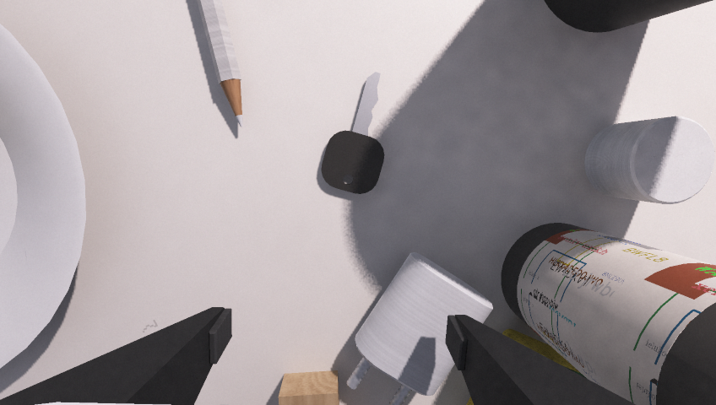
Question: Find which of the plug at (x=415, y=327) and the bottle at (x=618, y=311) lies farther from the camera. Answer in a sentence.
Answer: From the camera's viewpoint, the farther of the plug at (x=415, y=327) and the bottle at (x=618, y=311) is the plug.

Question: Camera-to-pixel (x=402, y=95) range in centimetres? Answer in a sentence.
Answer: Pixel (x=402, y=95) is at a depth of 15.1 centimetres.

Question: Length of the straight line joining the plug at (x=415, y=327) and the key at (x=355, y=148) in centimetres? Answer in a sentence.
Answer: The 3D distance between the plug at (x=415, y=327) and the key at (x=355, y=148) comes to 6.9 centimetres.

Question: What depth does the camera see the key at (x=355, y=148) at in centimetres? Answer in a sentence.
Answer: The camera depth at the key at (x=355, y=148) is 14.9 centimetres.

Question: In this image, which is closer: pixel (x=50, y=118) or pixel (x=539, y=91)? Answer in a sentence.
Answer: Looking at pixel (x=50, y=118) and pixel (x=539, y=91), the camera sits closer to pixel (x=50, y=118).

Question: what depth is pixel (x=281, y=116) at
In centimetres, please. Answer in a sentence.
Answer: Along the camera's viewing axis, pixel (x=281, y=116) is 14.9 centimetres out.

